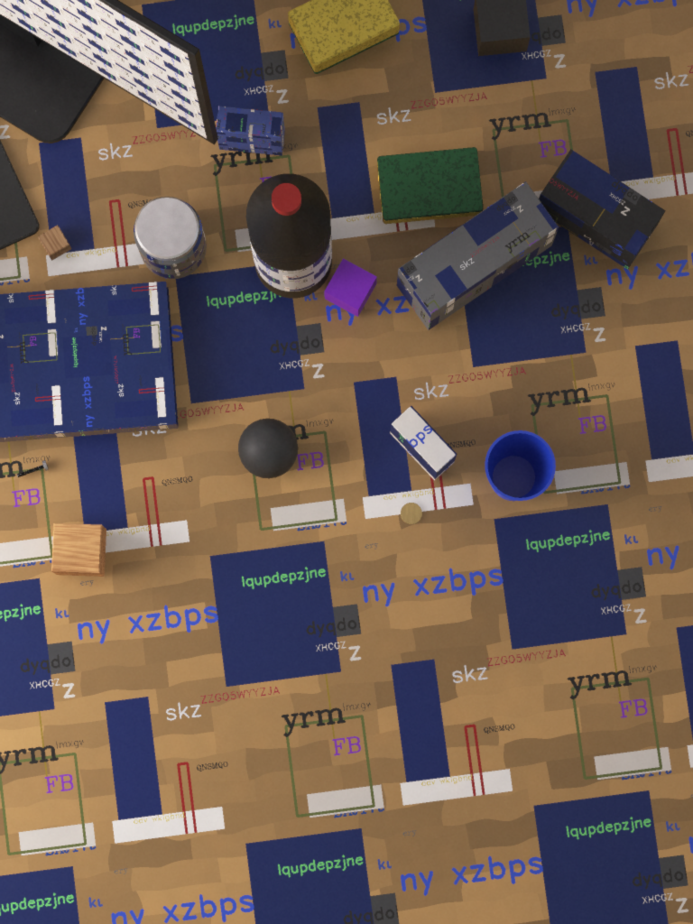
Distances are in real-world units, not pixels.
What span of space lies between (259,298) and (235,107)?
0.710 ft

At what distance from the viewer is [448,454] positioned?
2707 mm

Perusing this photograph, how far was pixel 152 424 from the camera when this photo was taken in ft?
9.04

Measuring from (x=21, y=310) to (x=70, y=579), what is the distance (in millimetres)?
305

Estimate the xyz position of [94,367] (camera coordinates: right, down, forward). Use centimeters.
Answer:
(-28.1, -10.5, 276.2)

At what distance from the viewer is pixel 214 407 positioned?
109.90 inches

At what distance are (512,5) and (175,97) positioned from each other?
1.414 ft

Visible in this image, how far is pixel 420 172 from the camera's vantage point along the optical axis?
9.181 ft

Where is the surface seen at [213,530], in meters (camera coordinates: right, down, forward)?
(-0.149, 0.076, 2.775)

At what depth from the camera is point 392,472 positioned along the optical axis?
2782 millimetres

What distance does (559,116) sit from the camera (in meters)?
2.83

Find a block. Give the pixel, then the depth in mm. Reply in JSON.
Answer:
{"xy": [501, 26], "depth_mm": 2788}

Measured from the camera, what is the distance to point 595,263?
9.222ft

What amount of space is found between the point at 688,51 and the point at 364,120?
14.99 inches

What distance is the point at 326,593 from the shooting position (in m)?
2.77
